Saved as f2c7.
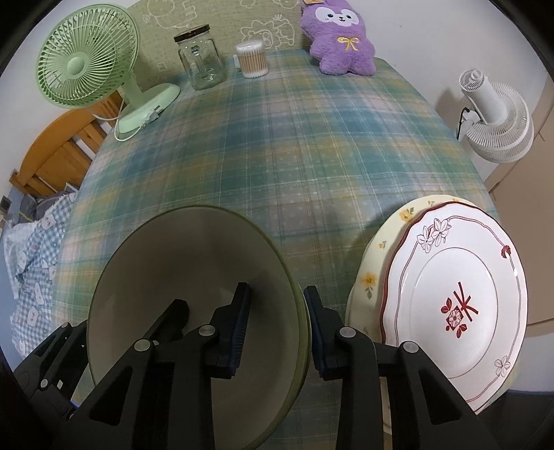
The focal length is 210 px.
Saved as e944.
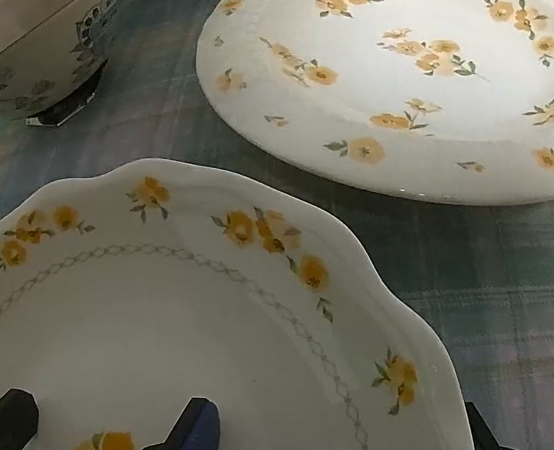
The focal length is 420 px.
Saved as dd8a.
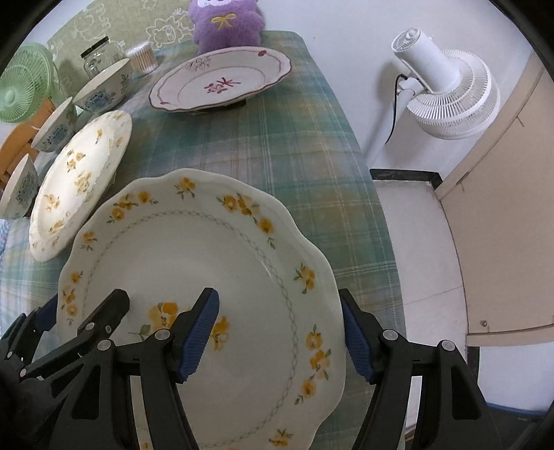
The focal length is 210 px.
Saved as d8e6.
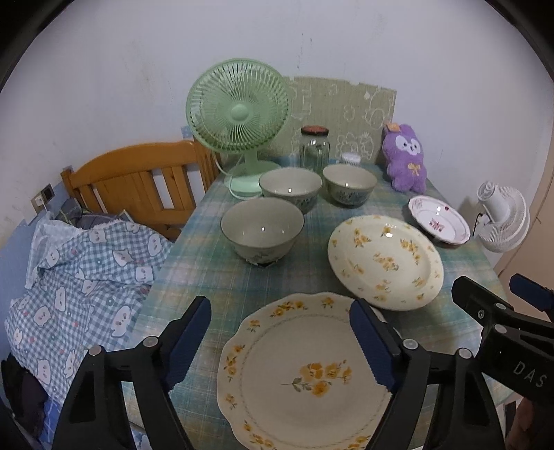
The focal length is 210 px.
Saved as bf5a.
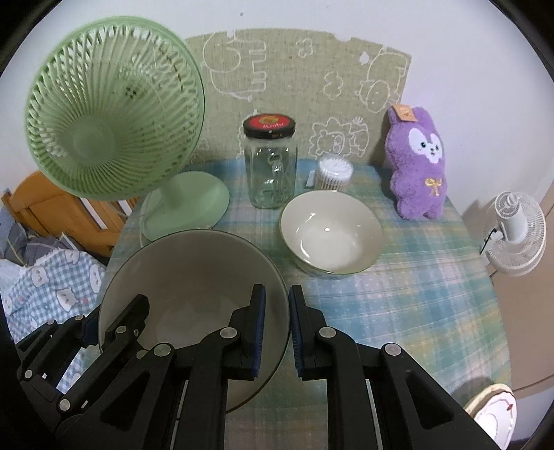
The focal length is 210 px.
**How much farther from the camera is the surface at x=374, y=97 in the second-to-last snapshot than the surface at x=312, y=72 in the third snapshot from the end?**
0.251 meters

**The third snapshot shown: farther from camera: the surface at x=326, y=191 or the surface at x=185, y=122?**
the surface at x=185, y=122

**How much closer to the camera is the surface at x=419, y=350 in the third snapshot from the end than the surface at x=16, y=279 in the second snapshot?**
0.075 meters

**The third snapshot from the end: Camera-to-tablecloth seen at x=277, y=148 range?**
about 0.176 meters

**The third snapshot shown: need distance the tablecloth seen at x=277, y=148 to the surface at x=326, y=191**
about 0.059 meters

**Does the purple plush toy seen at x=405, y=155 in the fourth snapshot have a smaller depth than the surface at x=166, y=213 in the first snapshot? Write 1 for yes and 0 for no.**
0

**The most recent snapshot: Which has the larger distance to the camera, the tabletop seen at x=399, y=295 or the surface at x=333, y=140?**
the surface at x=333, y=140

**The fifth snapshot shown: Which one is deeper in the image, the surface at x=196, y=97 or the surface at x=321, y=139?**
the surface at x=321, y=139

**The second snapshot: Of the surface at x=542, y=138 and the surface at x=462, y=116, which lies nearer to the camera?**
the surface at x=542, y=138

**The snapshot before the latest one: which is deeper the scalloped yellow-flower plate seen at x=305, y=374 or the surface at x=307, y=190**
the surface at x=307, y=190

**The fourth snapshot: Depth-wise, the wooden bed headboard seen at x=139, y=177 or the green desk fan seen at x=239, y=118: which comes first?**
the green desk fan

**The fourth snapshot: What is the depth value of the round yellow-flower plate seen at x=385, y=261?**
about 0.332 meters

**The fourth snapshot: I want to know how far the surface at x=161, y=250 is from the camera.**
about 0.707 meters

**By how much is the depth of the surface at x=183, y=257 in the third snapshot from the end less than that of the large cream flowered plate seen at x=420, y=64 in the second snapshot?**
0.049 meters

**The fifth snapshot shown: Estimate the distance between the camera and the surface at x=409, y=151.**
about 0.293 meters

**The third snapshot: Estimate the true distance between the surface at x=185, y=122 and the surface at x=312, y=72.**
about 0.185 meters

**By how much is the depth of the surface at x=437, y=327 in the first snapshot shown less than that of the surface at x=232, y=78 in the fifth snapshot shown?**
0.166 meters

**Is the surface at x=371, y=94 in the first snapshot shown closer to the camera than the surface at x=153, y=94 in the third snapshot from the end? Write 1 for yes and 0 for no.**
0

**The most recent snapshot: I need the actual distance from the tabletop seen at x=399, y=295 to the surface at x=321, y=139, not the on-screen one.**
about 0.316 meters

